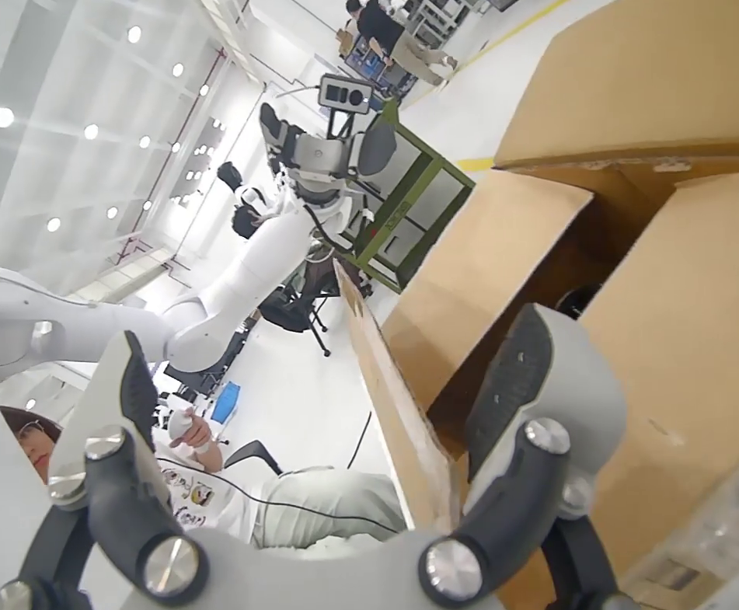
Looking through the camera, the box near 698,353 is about 15 centimetres away.
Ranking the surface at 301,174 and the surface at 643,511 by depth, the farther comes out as the surface at 301,174.
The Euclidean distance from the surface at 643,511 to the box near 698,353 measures 7 centimetres.
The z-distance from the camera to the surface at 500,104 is 252 centimetres.
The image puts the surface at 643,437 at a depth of 15 centimetres.
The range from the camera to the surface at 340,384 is 241 centimetres.
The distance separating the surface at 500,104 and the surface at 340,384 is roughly 214 centimetres.
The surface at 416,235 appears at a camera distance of 213 centimetres.
